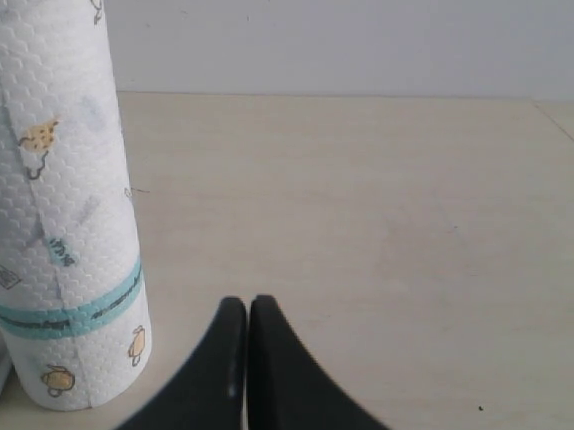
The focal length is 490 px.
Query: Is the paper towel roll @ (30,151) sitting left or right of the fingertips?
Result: Left
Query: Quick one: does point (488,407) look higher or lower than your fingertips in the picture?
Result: Lower
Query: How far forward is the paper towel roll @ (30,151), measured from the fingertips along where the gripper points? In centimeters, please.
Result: 9.5 cm
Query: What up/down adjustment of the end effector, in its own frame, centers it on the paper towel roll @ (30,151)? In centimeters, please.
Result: Up: 2.0 cm
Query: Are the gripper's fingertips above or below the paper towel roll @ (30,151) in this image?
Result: Below
